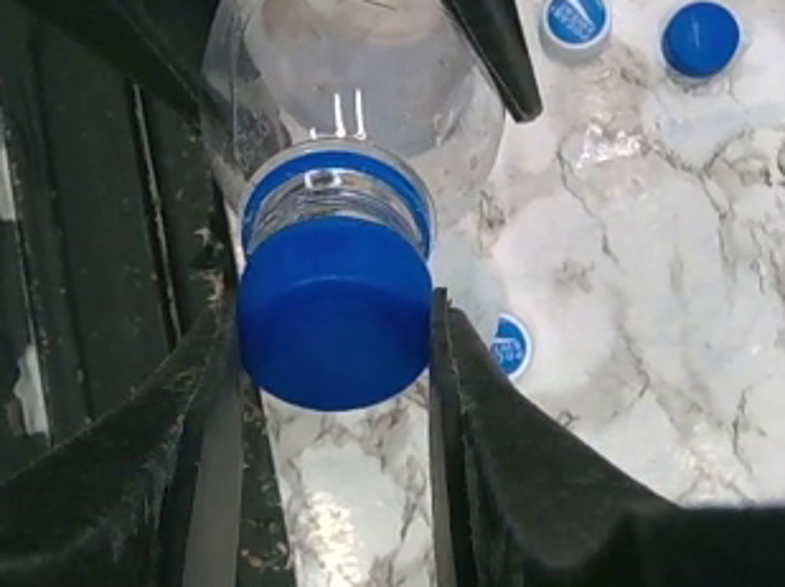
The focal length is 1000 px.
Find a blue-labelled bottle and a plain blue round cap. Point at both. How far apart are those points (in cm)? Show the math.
Blue-labelled bottle: pixel (351, 120), depth ~ 17.8 cm
Plain blue round cap: pixel (334, 290), depth ~ 13.9 cm
Difference in the image plane ~ 2.7 cm
Depth difference = 17.8 - 13.9 = 3.9 cm
Total distance = sqrt(difference in the image plane**2 + depth difference**2) = sqrt(2.7**2 + 3.9**2) = 4.7 cm
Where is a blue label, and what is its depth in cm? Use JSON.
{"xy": [575, 13], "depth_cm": 41.7}
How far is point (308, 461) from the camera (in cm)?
42.3
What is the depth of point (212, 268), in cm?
44.7
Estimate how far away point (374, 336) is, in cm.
14.3
